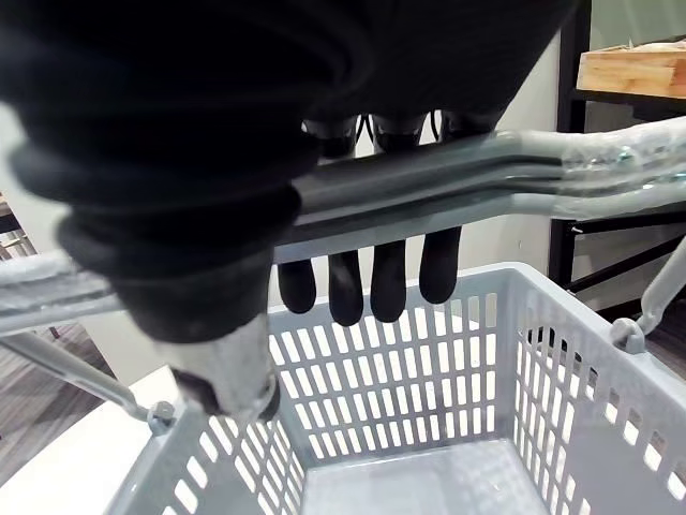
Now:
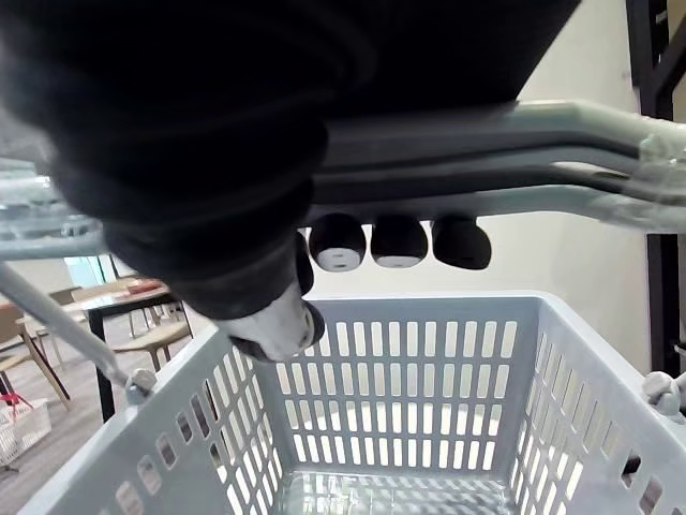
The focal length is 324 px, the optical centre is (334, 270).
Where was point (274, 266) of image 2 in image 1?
on the gripper
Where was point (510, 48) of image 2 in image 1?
on the gripper
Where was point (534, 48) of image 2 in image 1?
on the gripper
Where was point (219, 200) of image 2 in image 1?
on the gripper
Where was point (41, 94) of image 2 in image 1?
on the gripper
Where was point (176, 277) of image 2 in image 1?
on the gripper
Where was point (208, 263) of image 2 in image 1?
on the gripper
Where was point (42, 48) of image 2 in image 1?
on the gripper
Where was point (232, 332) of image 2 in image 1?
on the gripper
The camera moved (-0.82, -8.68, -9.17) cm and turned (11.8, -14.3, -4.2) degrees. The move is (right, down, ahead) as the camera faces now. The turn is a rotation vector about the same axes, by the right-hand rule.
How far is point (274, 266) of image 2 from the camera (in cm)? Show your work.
In image 1: it moves with the camera, so can't triangulate
Depth by eye ≈ 6.9 cm
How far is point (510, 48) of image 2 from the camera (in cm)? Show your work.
In image 1: it moves with the camera, so can't triangulate
Depth by eye ≈ 6.2 cm
